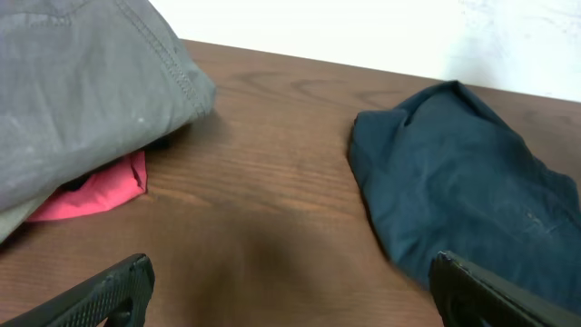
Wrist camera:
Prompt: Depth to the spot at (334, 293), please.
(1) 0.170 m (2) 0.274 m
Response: 2

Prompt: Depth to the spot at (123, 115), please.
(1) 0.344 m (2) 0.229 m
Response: 2

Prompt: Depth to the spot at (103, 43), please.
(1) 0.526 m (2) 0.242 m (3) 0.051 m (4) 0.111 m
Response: 2

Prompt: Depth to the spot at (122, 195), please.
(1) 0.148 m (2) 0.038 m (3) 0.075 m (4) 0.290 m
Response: 4

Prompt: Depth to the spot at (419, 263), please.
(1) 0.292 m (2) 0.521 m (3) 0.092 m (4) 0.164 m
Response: 1

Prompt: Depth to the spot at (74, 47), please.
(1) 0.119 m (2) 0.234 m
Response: 2

